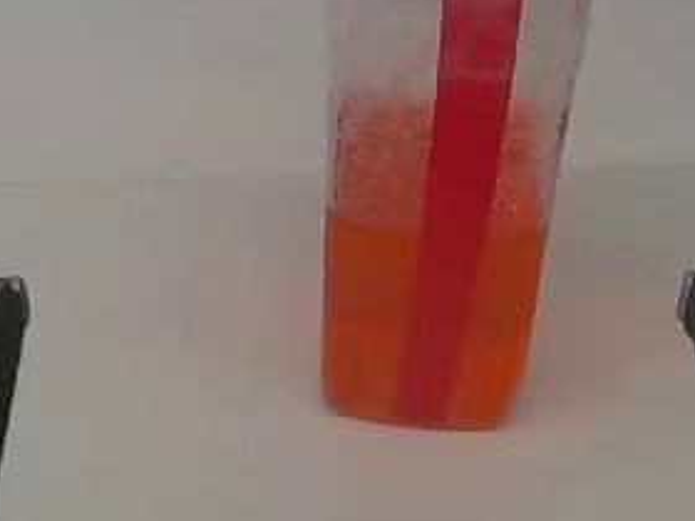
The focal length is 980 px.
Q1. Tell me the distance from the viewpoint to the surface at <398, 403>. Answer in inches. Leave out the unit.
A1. 7.7

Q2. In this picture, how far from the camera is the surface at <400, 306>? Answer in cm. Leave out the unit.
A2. 18.1

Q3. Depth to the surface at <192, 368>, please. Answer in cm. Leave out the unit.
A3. 20.7

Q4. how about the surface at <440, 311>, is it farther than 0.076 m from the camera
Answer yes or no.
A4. Yes.

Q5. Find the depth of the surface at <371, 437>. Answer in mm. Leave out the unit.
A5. 196

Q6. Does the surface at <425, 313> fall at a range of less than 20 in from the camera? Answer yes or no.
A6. Yes.

